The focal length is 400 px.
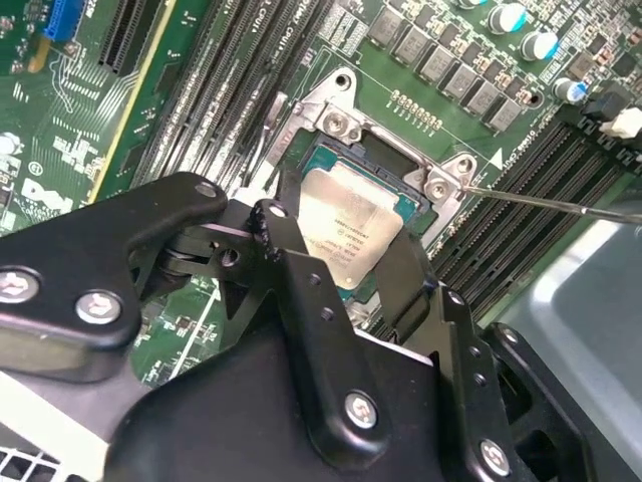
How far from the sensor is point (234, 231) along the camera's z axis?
0.10m

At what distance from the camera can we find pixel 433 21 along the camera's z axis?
13.0 centimetres

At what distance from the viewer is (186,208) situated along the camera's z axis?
0.09m

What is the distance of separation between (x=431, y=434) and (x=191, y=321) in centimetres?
13.9

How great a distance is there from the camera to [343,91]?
5.46 inches

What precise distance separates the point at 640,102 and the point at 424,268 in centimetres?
10.3

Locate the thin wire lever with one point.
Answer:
(542, 204)

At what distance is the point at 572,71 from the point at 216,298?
0.541 ft

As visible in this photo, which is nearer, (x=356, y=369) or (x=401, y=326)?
(x=356, y=369)

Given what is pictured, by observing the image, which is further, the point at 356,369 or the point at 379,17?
the point at 379,17

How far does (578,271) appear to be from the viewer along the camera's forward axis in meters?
0.17

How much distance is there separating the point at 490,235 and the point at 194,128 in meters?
0.12

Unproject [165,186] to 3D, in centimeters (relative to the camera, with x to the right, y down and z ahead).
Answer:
(-3.8, -1.3, 9.6)

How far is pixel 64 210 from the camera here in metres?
0.16

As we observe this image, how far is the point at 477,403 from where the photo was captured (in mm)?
77

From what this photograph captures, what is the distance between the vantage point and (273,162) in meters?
0.15

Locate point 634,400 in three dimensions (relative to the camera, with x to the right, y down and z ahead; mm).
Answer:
(100, 51, 125)

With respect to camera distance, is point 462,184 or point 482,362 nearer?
point 482,362
